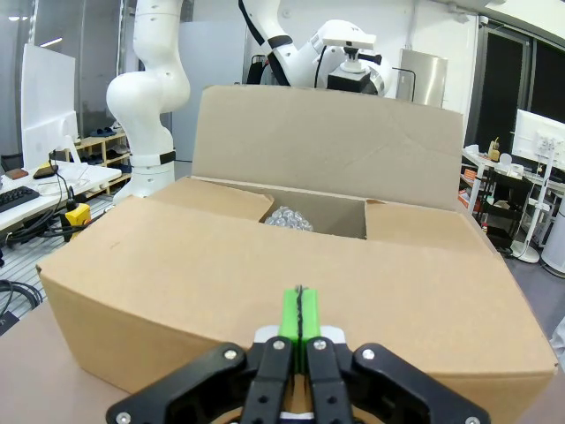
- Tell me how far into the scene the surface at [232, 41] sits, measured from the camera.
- It's roughly 349.1 centimeters from the lens.
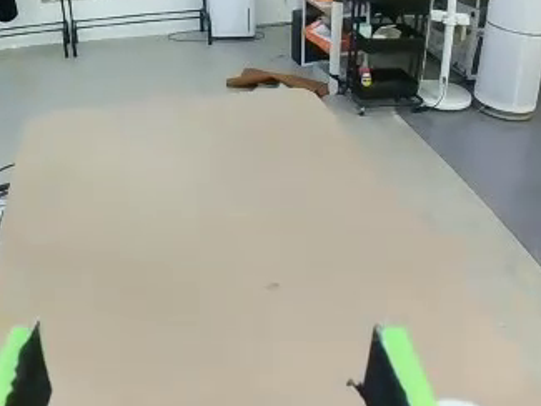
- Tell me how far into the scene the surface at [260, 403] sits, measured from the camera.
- It's roughly 56.6 centimeters from the lens.
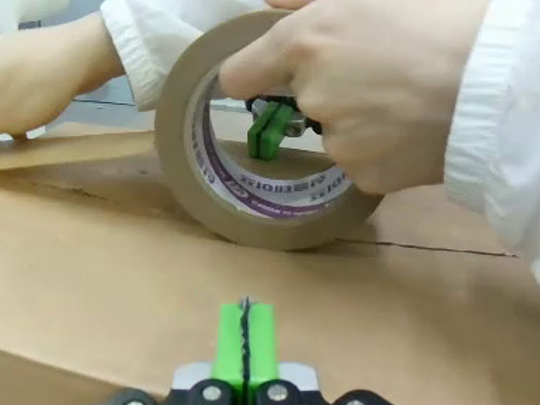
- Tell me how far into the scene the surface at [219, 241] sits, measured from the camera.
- It's roughly 23.2 centimeters from the lens.
